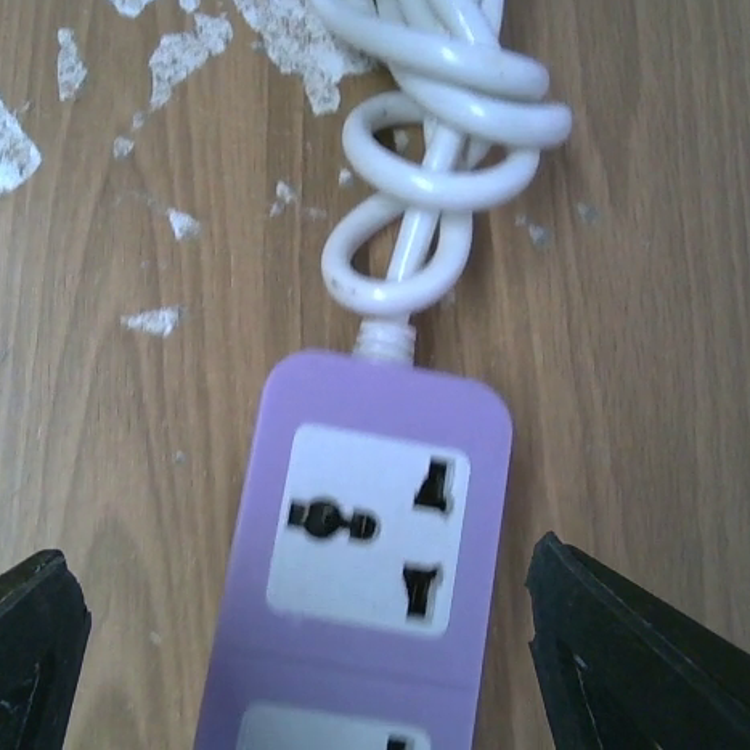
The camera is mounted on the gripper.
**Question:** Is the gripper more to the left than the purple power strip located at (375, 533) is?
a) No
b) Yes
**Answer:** b

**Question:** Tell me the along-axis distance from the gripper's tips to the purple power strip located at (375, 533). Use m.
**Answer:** 0.018 m

